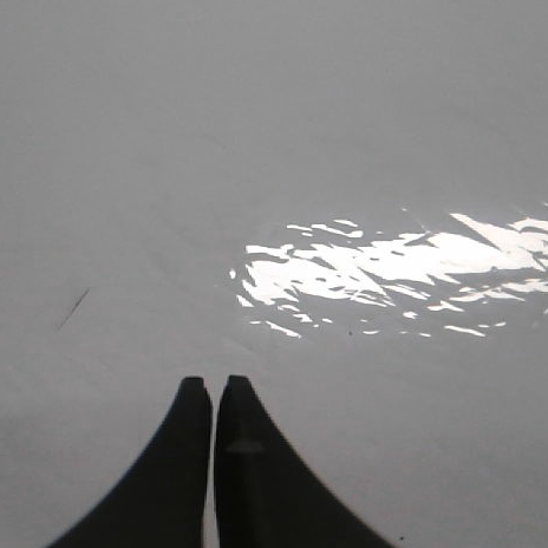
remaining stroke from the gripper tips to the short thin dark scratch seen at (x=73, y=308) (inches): 3
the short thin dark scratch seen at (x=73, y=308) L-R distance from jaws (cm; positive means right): -5
